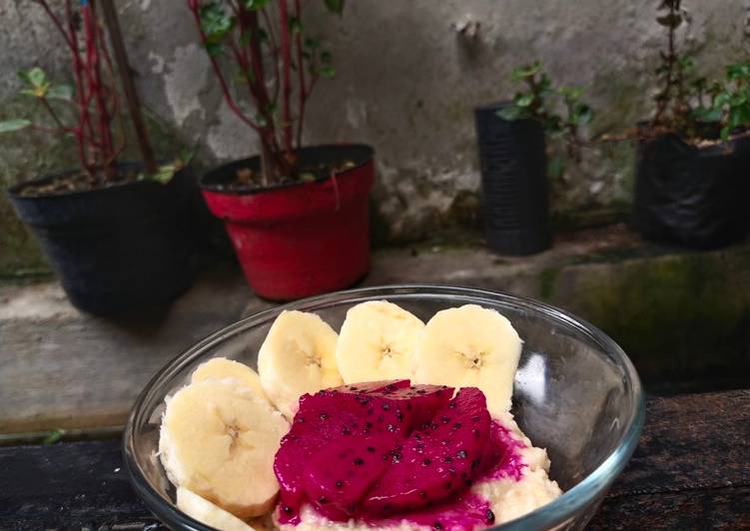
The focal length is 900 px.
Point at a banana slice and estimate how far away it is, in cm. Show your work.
Location: (223, 445)
Endpoints: (183, 387), (267, 510)
Apparent span = sqrt((267 - 183)**2 + (510 - 387)**2) = 149 px
Physical span ~ 3.9 cm
Depth = focal length * physical span / apparent span = 900 * 3.9 / 149 = 23.6 cm
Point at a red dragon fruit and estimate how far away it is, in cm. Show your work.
Location: (434, 458)
Endpoints: (371, 515), (486, 407)
Apparent span = sqrt((486 - 371)**2 + (515 - 407)**2) = 158 px
Physical span ~ 4.0 cm
Depth = focal length * physical span / apparent span = 900 * 4.0 / 158 = 22.8 cm
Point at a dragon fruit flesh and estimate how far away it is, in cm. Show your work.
Location: (348, 436)
Endpoints: (280, 496), (445, 386)
Apparent span = sqrt((445 - 280)**2 + (496 - 386)**2) = 198 px
Physical span ~ 5.2 cm
Depth = focal length * physical span / apparent span = 900 * 5.2 / 198 = 23.6 cm
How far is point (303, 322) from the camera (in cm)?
27.0
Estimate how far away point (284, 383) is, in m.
0.257
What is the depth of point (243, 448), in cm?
23.8
